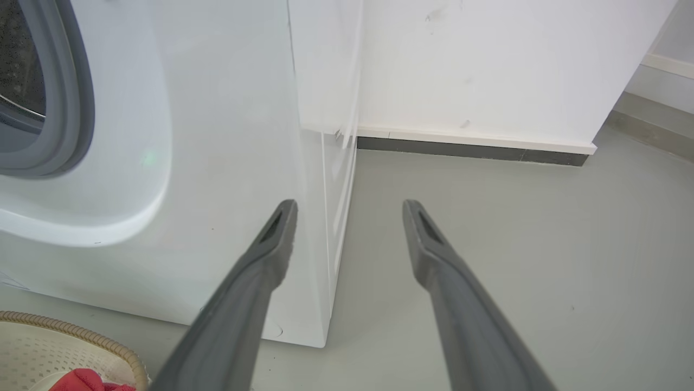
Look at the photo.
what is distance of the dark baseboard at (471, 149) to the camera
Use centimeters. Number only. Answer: 79.4
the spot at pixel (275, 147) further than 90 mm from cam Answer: yes
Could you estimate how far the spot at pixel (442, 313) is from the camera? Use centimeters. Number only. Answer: 7.4
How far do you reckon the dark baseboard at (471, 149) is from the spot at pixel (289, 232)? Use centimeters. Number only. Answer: 81.5
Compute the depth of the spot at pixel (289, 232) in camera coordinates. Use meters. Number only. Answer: 0.096
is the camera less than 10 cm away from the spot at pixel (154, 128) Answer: no
